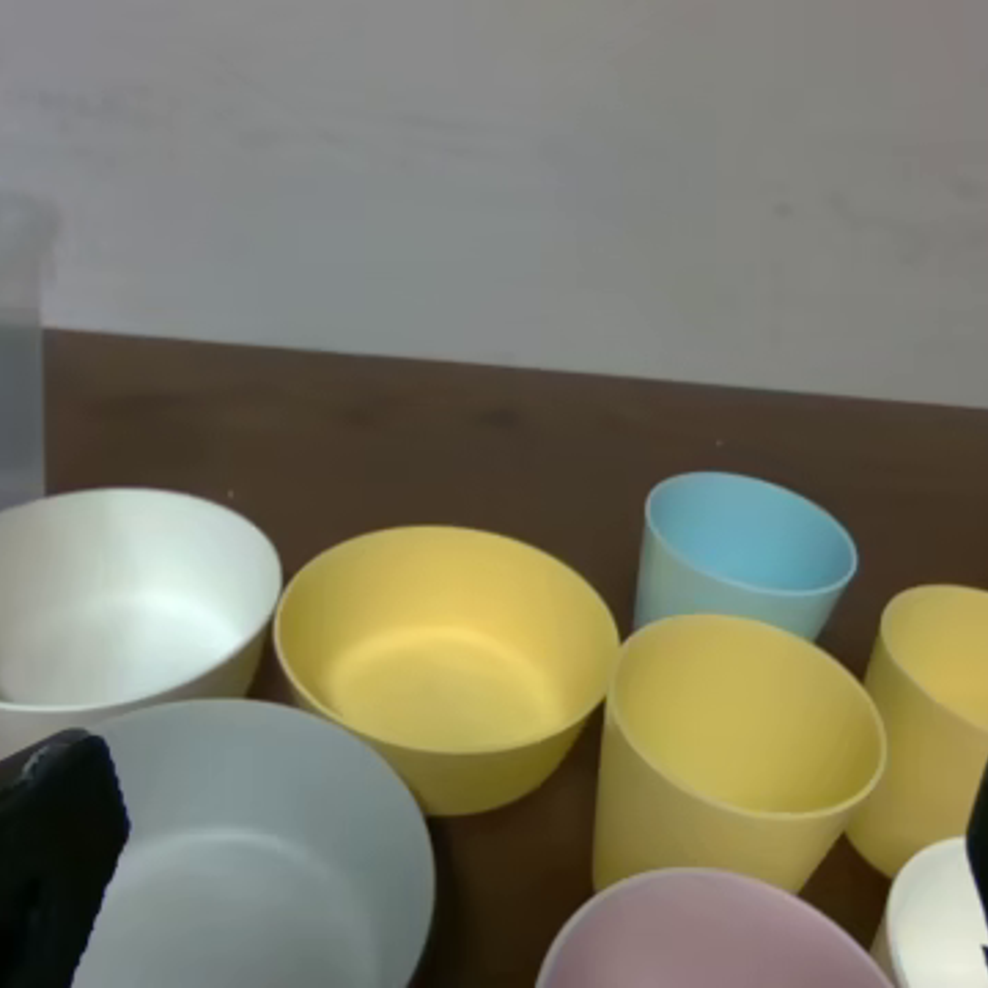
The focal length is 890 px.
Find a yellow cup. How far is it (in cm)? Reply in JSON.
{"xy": [745, 750], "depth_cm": 28.3}
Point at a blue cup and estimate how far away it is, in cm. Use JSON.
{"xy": [750, 553], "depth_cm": 35.3}
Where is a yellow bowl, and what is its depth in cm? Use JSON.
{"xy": [445, 635], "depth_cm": 36.6}
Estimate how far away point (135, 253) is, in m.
0.552
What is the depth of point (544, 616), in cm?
35.3
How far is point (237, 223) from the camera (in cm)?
54.8
